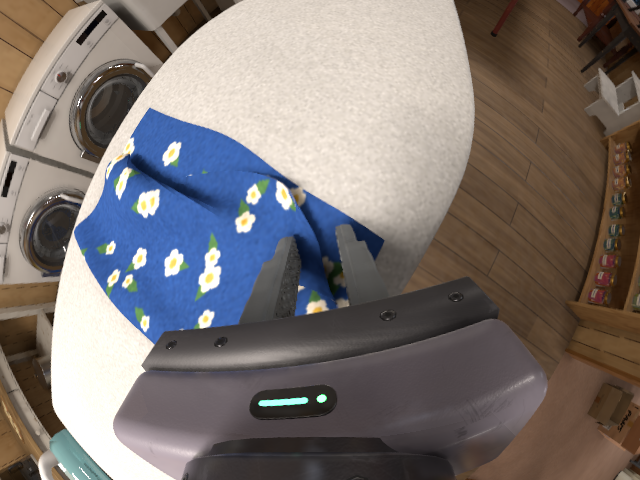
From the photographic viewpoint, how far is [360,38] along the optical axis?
207 mm

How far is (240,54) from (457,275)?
1126 mm

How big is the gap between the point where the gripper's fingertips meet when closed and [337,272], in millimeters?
27

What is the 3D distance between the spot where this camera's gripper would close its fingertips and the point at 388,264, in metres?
0.057

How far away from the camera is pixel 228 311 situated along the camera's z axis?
0.194 m

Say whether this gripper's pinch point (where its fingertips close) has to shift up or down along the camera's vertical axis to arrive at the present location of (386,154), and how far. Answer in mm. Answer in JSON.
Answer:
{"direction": "up", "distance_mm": 75}

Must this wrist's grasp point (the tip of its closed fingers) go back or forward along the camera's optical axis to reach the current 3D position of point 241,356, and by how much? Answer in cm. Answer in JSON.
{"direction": "back", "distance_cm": 12.3}

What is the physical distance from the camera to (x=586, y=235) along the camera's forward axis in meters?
0.940

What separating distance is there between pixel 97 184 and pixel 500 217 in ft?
4.566

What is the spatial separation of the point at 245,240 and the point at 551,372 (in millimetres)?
1792

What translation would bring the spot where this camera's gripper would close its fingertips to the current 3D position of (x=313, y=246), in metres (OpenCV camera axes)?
(-0.003, 0.000, -0.002)

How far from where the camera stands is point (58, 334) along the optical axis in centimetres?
22.6

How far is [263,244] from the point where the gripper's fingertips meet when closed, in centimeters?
4.4

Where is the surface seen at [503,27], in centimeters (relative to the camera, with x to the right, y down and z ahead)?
(136.0, -157.4, 105.1)

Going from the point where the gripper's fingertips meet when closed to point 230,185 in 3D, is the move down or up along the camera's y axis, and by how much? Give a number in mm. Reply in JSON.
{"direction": "up", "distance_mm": 51}

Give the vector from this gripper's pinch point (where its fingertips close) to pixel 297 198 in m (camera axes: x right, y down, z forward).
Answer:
(-0.016, -0.037, 0.015)

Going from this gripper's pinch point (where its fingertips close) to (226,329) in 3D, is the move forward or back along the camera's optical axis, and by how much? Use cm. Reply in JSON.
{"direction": "back", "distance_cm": 11.0}

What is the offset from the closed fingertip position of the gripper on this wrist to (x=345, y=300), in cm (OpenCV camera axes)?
(2.1, 4.3, 0.7)

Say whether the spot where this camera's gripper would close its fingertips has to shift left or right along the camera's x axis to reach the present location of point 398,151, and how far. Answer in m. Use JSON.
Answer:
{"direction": "right", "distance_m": 0.067}

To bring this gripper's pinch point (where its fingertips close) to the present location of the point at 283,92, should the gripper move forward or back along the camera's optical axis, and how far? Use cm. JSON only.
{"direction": "forward", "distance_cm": 2.4}
